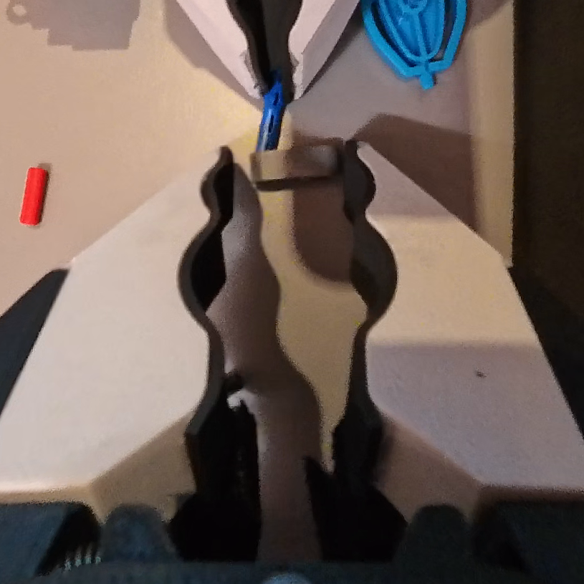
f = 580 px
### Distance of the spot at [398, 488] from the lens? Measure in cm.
Close to 7.6 centimeters.

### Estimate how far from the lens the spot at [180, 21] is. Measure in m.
Approximately 0.152 meters.

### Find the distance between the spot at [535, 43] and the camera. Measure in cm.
Estimated at 13.3 centimeters.

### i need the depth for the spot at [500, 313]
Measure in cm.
8.6 centimeters.

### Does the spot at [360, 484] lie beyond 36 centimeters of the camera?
no

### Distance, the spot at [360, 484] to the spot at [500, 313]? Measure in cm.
Roughly 8.4 centimeters in a straight line.

